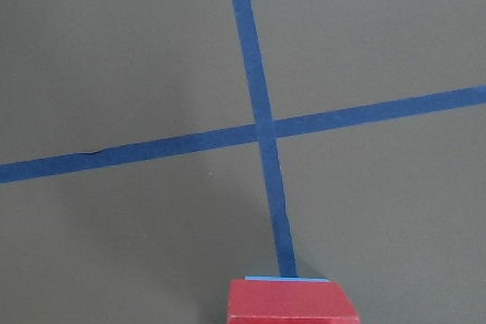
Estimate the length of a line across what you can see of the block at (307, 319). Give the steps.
Physical span ≈ 5.2 cm
Opposite edges: (227, 319), (358, 319)
Apparent span = 358 - 227 = 131 px
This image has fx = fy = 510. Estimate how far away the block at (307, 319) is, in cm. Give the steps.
Distance = focal length × physical span / apparent span = 510 × 5.2 / 131 = 20.2 cm
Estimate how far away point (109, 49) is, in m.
0.276
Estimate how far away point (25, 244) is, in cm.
28.2
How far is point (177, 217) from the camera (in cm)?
28.6
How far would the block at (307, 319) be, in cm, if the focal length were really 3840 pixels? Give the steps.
Distance = focal length × physical span / apparent span = 3840 × 5.2 / 131 = 152.4 cm
